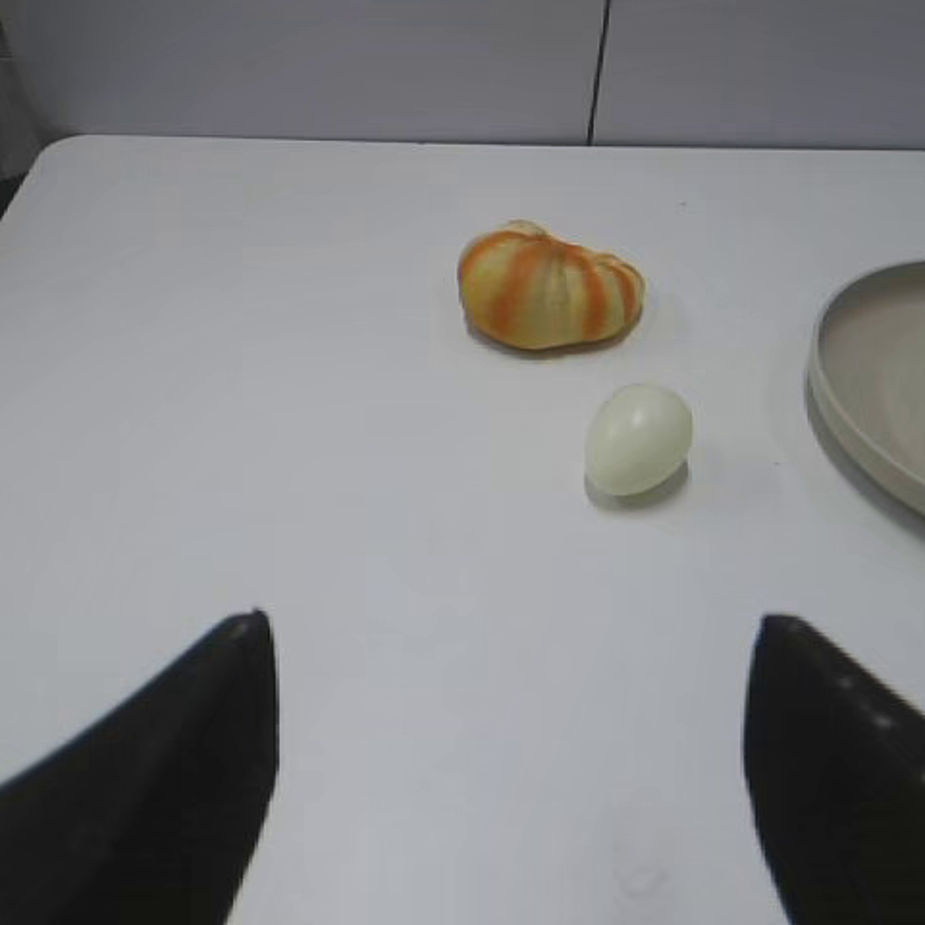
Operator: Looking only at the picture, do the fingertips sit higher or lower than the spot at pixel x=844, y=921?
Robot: The fingertips are higher in the picture.
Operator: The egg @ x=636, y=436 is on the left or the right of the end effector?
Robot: Right for the egg @ x=636, y=436.
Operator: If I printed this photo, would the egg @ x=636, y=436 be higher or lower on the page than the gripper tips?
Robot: In the photo, the egg @ x=636, y=436 appears higher than the gripper tips.
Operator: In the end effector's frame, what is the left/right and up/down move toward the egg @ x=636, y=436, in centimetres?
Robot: It's 6.2 cm to the right and 8.1 cm down.
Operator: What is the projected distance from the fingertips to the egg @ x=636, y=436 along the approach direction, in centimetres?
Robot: 31.1 cm along the approach axis.
